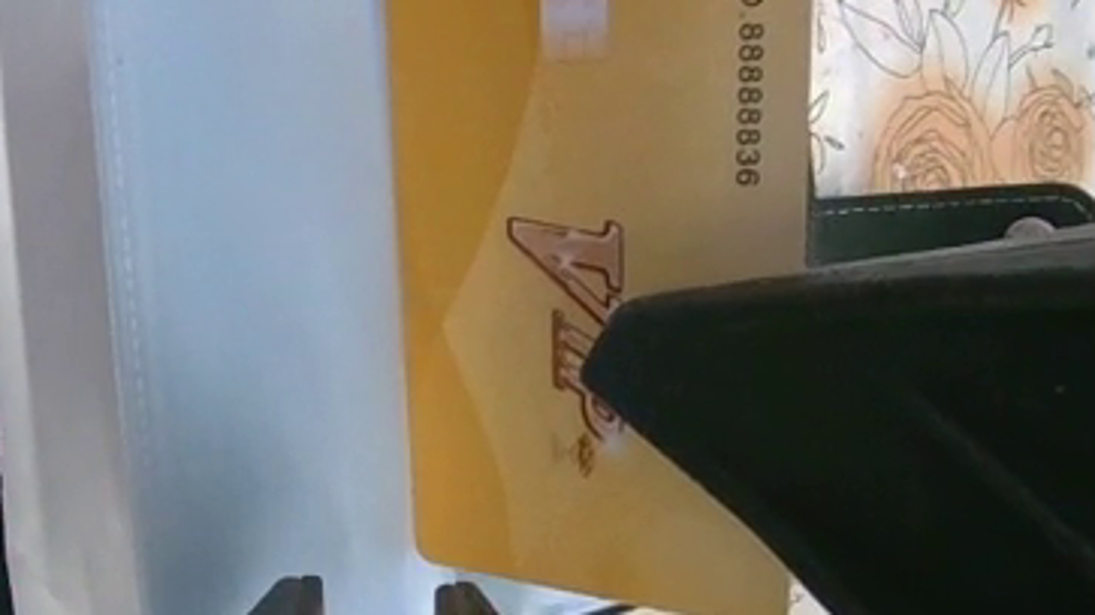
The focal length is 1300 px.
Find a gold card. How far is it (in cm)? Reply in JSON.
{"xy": [592, 34], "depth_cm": 14.9}
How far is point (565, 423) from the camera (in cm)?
16.6
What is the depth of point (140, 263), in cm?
14.2
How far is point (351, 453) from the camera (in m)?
0.171
